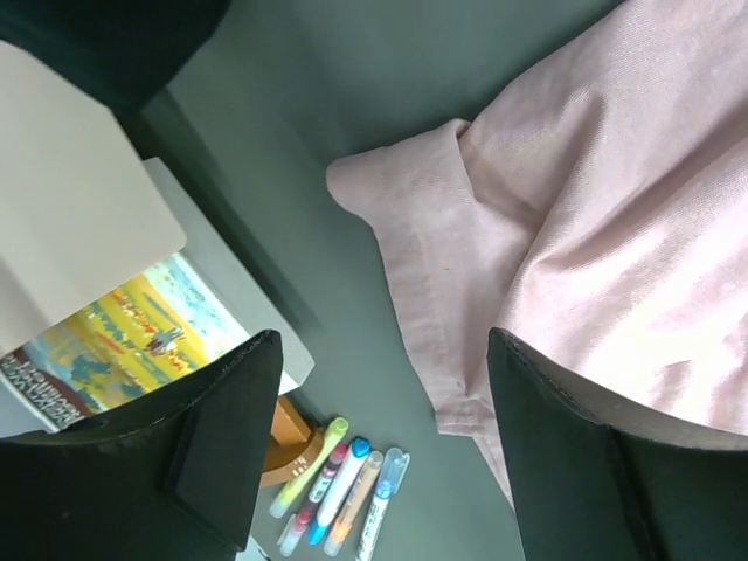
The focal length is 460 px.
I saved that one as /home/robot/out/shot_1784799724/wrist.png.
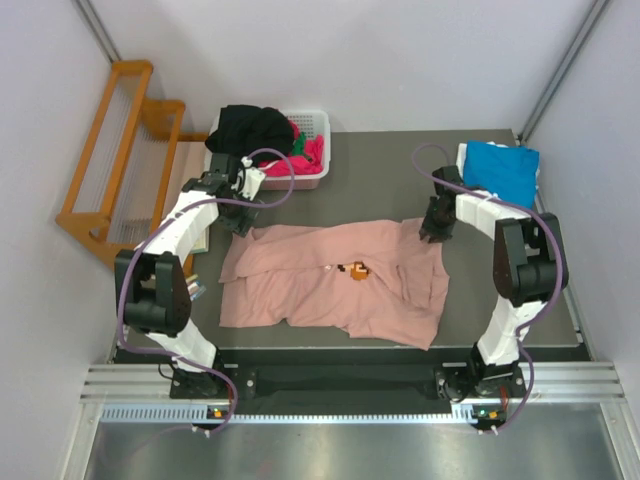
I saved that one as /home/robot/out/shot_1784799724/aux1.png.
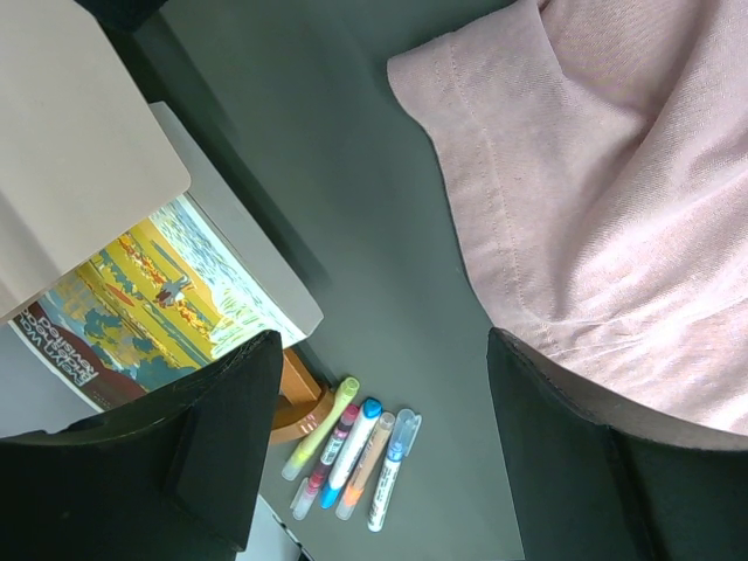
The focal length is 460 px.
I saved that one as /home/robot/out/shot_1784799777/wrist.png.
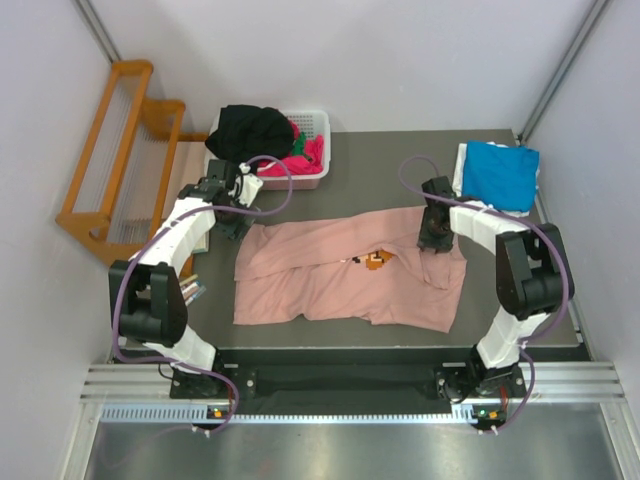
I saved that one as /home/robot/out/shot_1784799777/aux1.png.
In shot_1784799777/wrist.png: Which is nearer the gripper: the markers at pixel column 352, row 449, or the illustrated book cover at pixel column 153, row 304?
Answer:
the illustrated book cover
